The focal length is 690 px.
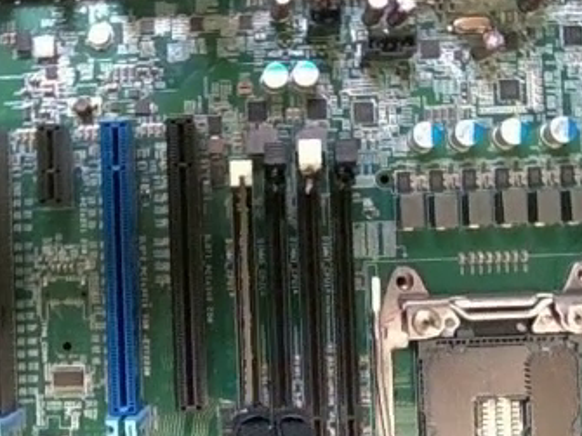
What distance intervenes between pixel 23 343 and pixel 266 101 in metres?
0.11

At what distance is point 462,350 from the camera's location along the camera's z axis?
215 millimetres

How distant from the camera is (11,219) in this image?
0.691ft

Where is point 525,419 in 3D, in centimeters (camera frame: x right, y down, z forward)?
(7.1, 6.2, 21.6)

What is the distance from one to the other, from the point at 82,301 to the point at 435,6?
5.74 inches

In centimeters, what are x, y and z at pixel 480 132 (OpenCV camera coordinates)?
(5.6, -2.5, 21.4)

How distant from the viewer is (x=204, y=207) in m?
0.21

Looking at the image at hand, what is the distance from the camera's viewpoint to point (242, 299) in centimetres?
21.1

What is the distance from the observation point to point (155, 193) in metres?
0.21

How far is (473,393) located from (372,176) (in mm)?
74

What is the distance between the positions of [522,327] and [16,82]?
17.7cm

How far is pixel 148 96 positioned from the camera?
0.22 meters

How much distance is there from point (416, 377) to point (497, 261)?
4.4 centimetres

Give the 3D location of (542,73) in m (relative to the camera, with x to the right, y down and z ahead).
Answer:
(0.078, -0.045, 0.225)

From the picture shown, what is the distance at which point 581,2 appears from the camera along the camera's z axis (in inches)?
8.95

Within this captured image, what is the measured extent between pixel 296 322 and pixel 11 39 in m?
0.13

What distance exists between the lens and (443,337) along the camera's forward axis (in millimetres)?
214

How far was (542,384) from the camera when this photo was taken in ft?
0.71
